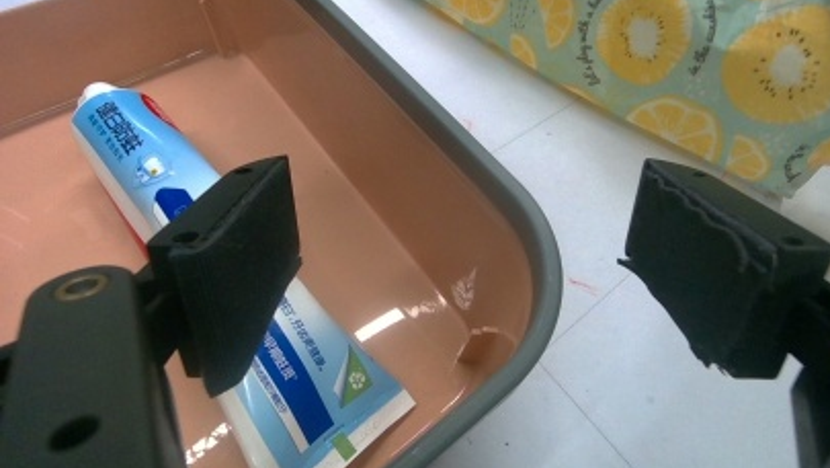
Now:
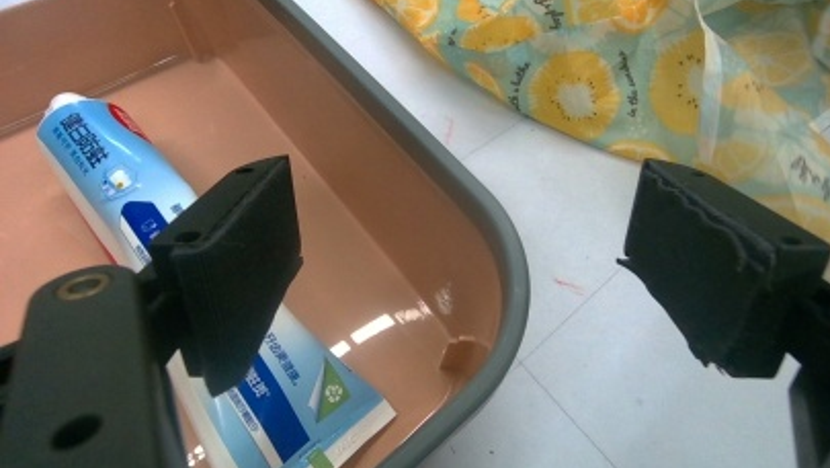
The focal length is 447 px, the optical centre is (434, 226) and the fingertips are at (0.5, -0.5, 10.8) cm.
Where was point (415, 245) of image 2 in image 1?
[436, 238]
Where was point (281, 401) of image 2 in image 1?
[308, 385]
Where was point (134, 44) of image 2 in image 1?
[162, 38]
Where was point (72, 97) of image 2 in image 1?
[104, 87]
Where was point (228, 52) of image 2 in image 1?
[253, 48]
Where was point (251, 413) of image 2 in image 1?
[279, 395]
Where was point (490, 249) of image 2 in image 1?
[521, 241]
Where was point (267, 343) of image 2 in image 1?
[295, 329]
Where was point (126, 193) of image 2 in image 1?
[159, 180]
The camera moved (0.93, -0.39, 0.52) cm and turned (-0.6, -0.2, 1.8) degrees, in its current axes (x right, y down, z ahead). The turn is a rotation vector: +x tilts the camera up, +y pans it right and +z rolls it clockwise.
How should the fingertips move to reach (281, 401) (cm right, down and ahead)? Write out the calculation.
Same point in image 1: (308, 385)
Lens distortion: small
Corrected for the turn = (308, 385) rotated by (0.6, 0.2, -1.8) degrees = (315, 383)
Disparity in x = 315 - 281 = 34 px
Pixels from centre = 315 - 434 = -119 px
Depth = (focal length · move right - pixels from centre · move ahead) / disparity = (447 · 0.93 - (-119) · 0.52) / 34 = (415.71 - (-61.88)) / 34 = 477.59 / 34 = 14.0 cm
Right of the camera = (x - centre x) · depth / focal length = (281 - 434) · 14.0 / 447 = -4.8 cm
Down from the camera = (y - centre y) · depth / focal length = (401 - 226) · 14.0 / 447 = 5.5 cm
From the fingertips = (right, down, depth) - fingertips = (-4.8, 5.5, 14.0) - (0.5, -0.5, 10.8) = (-5.3, 6.0, 3.2) cm
Between the fingers? no
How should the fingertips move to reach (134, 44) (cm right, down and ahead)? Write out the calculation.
Same point in image 1: (162, 38)
Lens distortion: small
Corrected for the turn = (162, 38) rotated by (0.6, 0.2, -1.8) degrees = (157, 42)
Disparity in x = 157 - 134 = 23 px
Pixels from centre = 157 - 434 = -277 px
Depth = (focal length · move right - pixels from centre · move ahead) / disparity = (447 · 0.93 - (-277) · 0.52) / 23 = (415.71 - (-144.04)) / 23 = 559.75 / 23 = 24.3 cm
Right of the camera ≈ -16.6 cm
Down from the camera ≈ -10.0 cm
From the fingertips = (right, down, depth) - fingertips = (-16.6, -10.0, 24.3) - (0.5, -0.5, 10.8) = (-17.1, -9.5, 13.5) cm
Between the fingers? no
